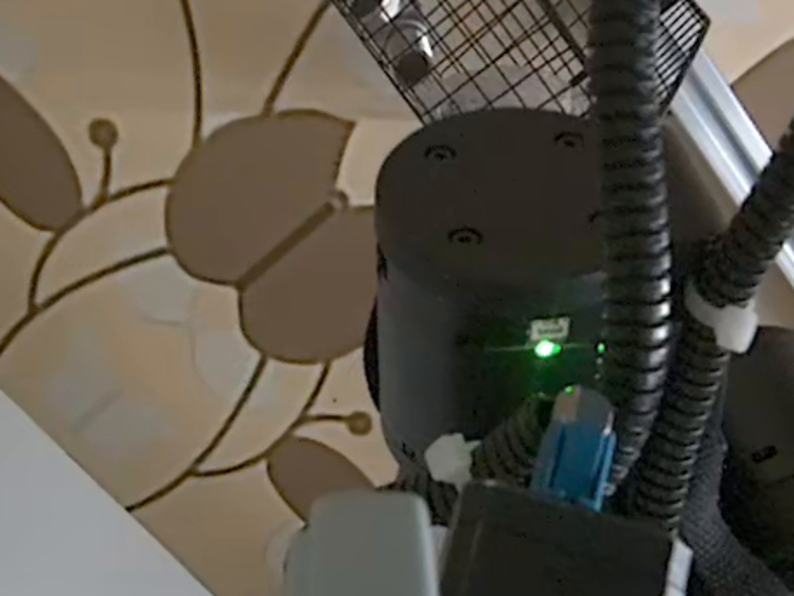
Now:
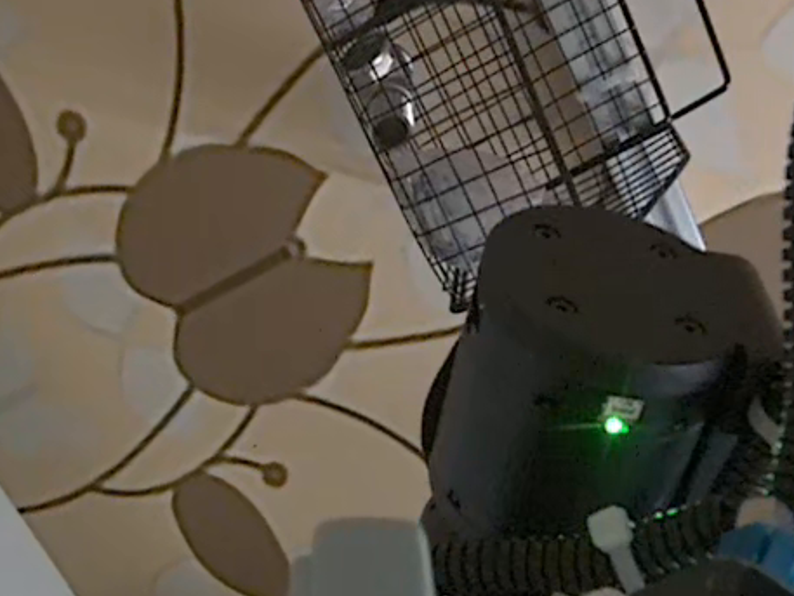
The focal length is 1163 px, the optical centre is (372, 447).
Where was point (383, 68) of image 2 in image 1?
[392, 8]
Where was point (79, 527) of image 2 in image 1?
[185, 513]
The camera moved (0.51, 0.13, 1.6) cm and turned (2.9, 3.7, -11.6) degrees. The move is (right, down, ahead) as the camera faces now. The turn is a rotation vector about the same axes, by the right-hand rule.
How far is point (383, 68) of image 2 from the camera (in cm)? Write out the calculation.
Same point in image 1: (392, 8)
Lens distortion: small, but non-square pixels can throw off triangulation
Depth ≈ 51.2 cm
